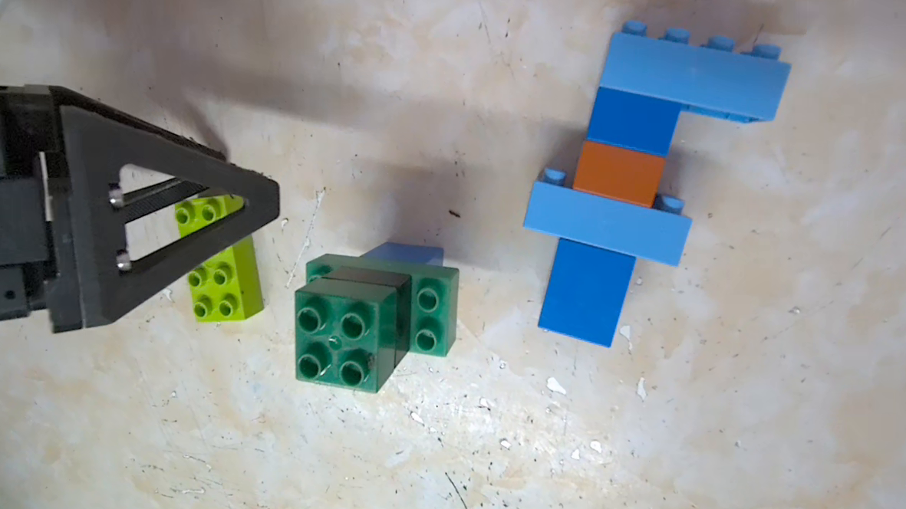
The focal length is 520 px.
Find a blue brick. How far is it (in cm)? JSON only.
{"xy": [591, 219], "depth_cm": 21.2}
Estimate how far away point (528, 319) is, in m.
0.260
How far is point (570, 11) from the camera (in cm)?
22.9
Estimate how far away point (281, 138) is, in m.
0.275
